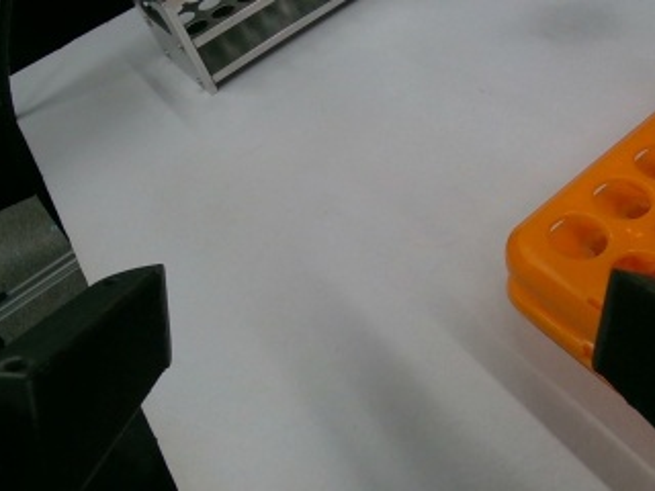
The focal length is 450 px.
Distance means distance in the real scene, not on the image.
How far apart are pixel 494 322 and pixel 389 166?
109 millimetres

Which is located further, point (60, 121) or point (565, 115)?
point (60, 121)

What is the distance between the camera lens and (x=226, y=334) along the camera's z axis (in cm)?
21.8

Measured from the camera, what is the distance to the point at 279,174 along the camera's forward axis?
276 mm

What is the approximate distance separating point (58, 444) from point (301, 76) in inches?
12.27

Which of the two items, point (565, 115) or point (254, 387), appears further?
point (565, 115)

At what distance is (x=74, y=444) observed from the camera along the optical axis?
64 mm

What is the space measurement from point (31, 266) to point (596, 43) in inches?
58.06

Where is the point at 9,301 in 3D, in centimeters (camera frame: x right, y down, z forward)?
(-88.2, 15.6, 124.1)

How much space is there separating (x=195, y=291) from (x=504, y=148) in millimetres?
184

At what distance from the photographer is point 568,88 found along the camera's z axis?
25.3 centimetres

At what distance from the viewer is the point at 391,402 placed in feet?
0.585

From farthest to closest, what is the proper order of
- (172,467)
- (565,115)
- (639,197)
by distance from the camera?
1. (565,115)
2. (172,467)
3. (639,197)

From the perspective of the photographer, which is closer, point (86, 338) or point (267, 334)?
point (86, 338)

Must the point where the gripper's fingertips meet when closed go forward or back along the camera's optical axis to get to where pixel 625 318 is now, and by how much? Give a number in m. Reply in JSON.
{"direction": "back", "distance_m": 0.030}

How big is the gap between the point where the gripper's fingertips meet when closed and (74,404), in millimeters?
69

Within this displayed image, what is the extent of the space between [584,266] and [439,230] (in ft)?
0.283

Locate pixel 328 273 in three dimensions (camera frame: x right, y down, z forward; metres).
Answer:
(0.001, 0.014, 0.223)

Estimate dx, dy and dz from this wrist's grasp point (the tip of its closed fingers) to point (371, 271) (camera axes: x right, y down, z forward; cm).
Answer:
(1.1, 0.6, 10.5)

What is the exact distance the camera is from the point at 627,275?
0.083 m

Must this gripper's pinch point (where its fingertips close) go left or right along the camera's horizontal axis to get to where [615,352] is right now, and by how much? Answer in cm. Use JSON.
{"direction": "right", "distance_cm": 4.5}

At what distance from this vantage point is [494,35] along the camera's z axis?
0.985 feet

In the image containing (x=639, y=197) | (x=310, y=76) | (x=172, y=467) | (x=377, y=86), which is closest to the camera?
(x=639, y=197)

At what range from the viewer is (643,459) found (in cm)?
14.4

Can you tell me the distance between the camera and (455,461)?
0.160 metres

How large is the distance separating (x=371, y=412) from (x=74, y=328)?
135 millimetres

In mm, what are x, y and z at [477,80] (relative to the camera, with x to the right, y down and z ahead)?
(95, -104, 278)
